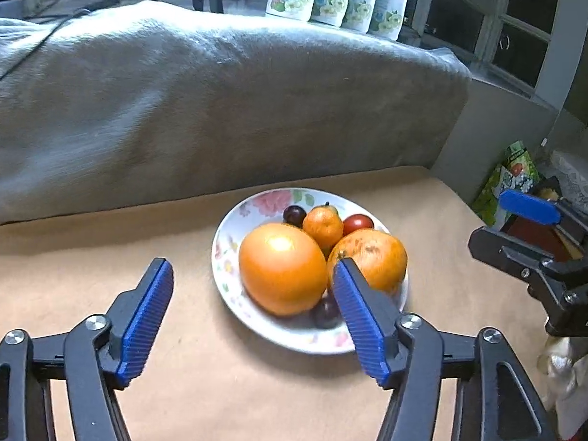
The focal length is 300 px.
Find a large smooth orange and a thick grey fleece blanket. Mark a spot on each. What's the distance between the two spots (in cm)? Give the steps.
Large smooth orange: pixel (282, 264), depth ≈ 20.4 cm
Thick grey fleece blanket: pixel (144, 102), depth ≈ 22.0 cm
Gap across the image ≈ 16.2 cm
Depth gap = 22.0 − 20.4 = 1.6 cm
Distance = √(gap across the image² + depth gap²) = √(16.2² + 1.6²) = 16.3 cm
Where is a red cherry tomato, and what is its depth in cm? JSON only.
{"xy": [357, 221], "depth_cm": 27.4}
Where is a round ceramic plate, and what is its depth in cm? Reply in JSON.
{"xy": [295, 332], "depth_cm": 20.2}
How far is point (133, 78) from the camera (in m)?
0.211
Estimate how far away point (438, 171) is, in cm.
47.6
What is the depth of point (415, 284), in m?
0.267
